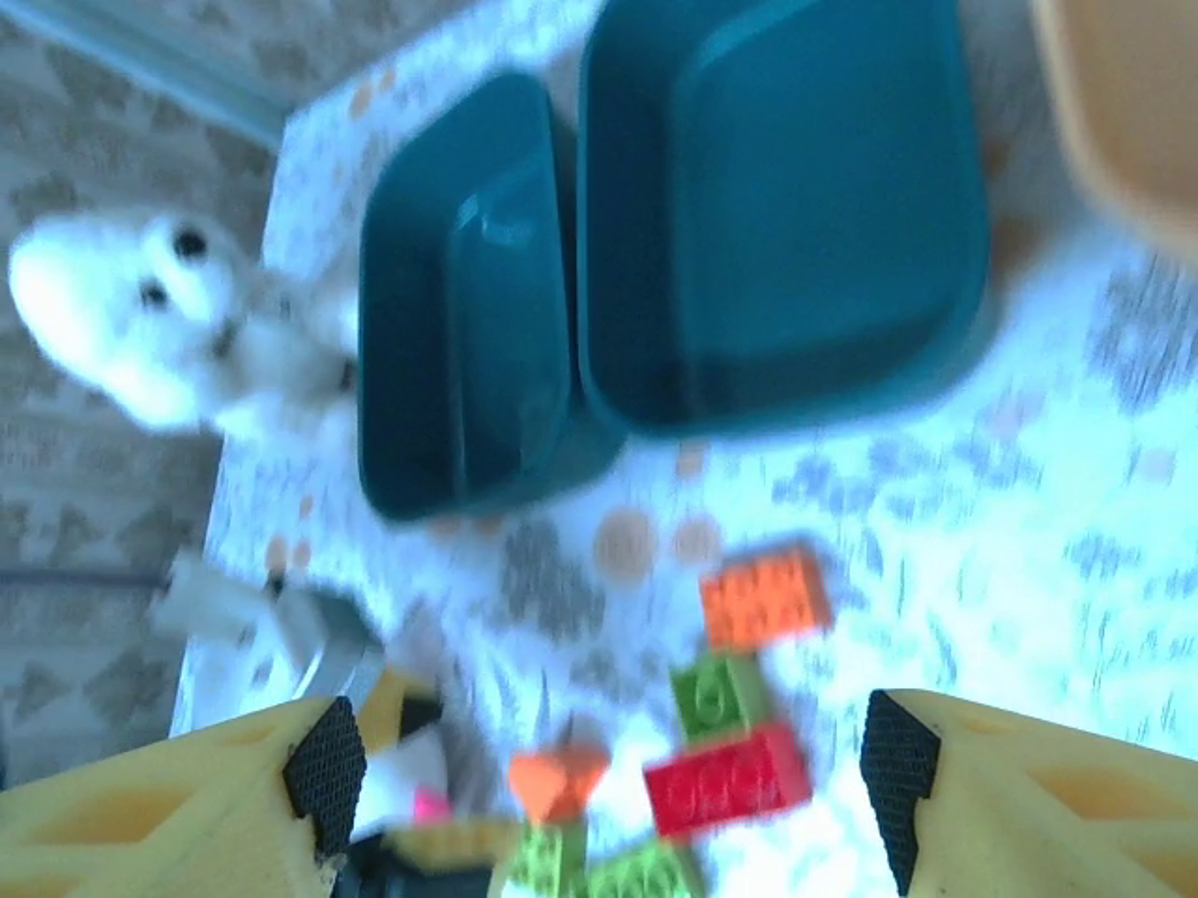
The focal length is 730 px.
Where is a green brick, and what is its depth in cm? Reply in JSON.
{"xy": [721, 696], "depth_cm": 29.5}
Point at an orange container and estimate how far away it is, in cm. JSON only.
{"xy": [1120, 57], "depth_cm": 25.7}
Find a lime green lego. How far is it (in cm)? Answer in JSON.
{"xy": [650, 861], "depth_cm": 31.5}
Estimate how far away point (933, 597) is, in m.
0.272
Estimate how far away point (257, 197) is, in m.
0.794
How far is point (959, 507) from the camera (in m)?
0.272
